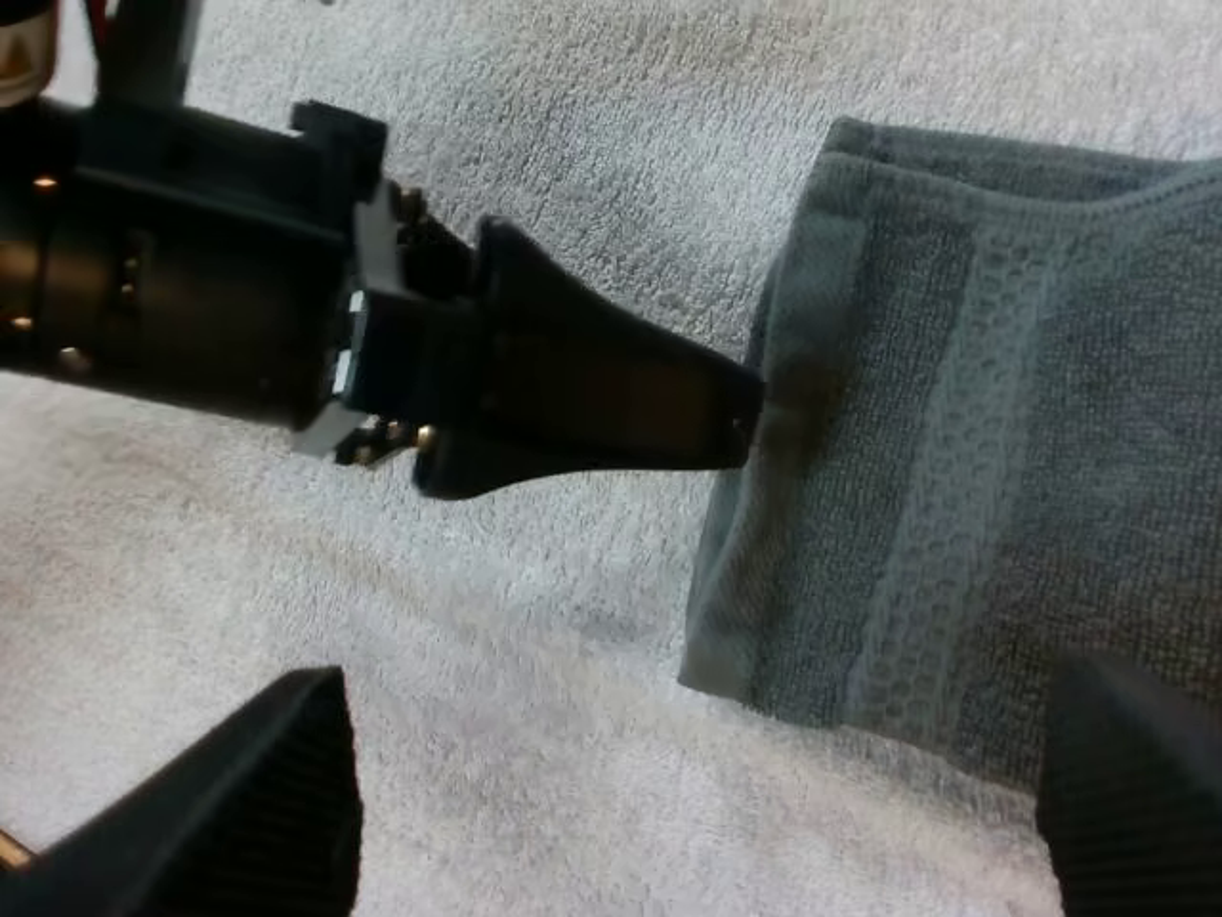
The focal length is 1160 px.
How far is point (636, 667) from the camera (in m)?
0.338
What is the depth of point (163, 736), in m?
0.420
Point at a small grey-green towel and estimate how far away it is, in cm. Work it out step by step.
Location: (978, 491)
Edges: (943, 753), (1012, 142)
Span in pixels = sqrt((1012 - 943)**2 + (753 - 142)**2) = 615 px
True span ~ 15.8 cm
Depth = focal length * true span / span in pixels = 1160 * 15.8 / 615 = 29.8 cm
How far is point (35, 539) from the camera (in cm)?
46.7
